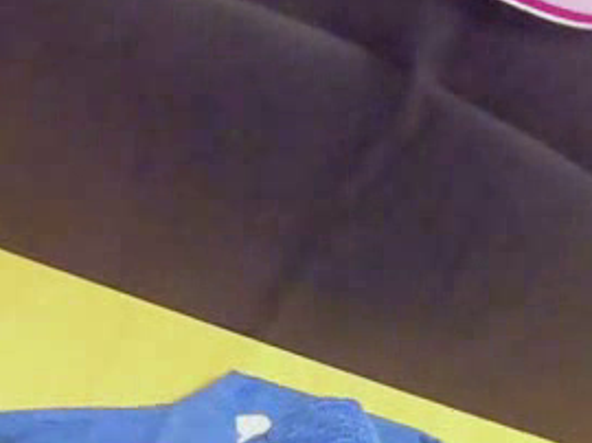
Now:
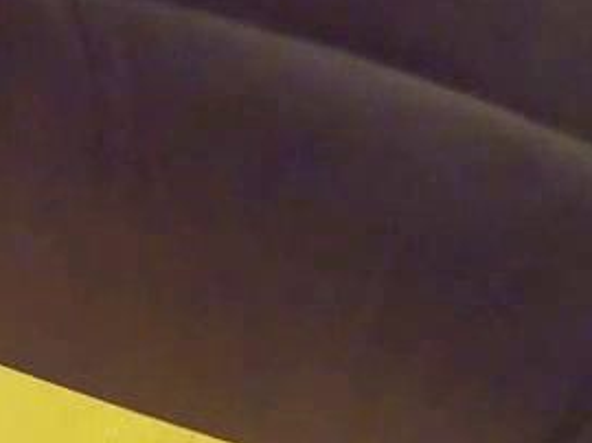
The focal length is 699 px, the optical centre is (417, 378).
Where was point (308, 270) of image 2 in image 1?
[86, 121]
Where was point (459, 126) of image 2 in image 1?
[190, 8]
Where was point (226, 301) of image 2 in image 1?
[30, 147]
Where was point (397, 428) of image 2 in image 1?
[160, 254]
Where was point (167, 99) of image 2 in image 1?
out of view
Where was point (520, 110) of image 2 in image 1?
out of view
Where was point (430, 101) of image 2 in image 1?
out of view
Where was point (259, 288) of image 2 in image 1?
[52, 135]
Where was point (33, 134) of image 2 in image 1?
out of view
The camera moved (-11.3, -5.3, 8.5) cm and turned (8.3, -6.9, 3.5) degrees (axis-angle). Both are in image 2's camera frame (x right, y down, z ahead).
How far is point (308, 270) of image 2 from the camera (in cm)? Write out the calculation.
In image 1: (86, 121)
Lens distortion: too large to triangulate
Depth by eye ≈ 32.9 cm
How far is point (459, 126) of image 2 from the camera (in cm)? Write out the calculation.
In image 1: (190, 8)
Lens distortion: too large to triangulate
Depth by eye ≈ 27.8 cm
